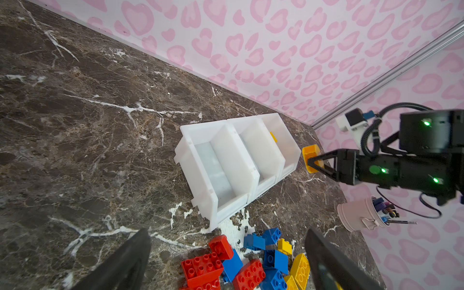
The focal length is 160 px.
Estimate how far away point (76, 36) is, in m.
0.357
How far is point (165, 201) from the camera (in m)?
0.299
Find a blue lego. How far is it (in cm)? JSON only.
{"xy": [232, 265], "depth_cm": 29.5}
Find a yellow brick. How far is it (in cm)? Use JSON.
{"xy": [300, 269], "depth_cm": 36.6}
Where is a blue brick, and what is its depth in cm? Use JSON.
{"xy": [253, 242], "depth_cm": 32.4}
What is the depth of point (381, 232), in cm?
61.8
